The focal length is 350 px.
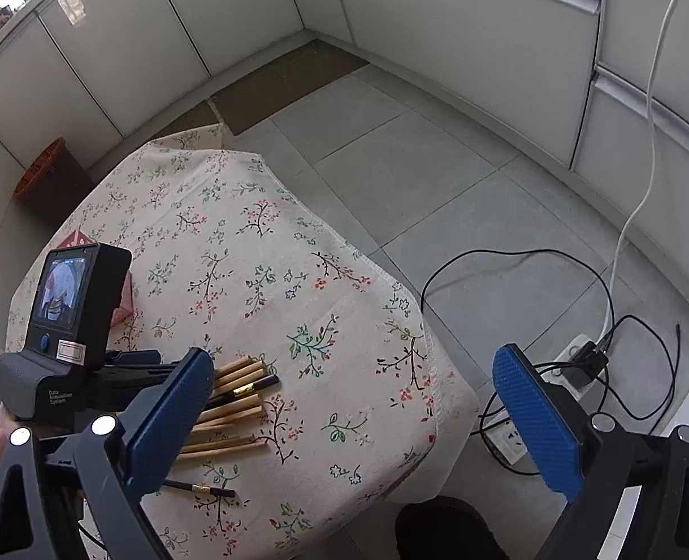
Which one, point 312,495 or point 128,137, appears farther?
point 128,137

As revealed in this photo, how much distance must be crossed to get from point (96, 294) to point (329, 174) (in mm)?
641

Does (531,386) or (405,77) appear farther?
(405,77)

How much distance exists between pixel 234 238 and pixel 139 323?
15.1 centimetres

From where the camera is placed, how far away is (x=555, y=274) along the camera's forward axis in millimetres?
503

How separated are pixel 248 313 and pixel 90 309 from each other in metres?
0.163

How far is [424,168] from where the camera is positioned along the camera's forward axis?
0.682 m

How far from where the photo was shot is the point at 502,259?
545 millimetres

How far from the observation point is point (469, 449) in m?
0.420

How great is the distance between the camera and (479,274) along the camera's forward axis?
21.49 inches

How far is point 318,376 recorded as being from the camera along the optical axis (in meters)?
0.268

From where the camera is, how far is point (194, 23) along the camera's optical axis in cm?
86.3

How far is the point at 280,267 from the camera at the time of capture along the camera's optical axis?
32.8cm

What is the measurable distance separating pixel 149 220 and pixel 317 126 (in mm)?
562

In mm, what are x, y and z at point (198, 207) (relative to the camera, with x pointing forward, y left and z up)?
(409, 187, 89)

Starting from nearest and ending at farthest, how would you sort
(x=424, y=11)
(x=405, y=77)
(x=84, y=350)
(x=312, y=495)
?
(x=84, y=350), (x=312, y=495), (x=424, y=11), (x=405, y=77)

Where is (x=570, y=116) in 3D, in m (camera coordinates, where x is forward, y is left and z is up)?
(0.408, -0.347, 0.244)

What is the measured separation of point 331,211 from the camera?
0.694 m

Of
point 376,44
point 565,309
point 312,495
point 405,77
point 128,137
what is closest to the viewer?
point 312,495

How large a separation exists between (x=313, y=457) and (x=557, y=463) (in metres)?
0.209

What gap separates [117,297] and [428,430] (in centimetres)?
22.6

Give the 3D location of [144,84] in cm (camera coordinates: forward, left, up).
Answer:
(93.5, 71.4, 67.2)

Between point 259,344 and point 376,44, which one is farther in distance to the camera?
point 376,44
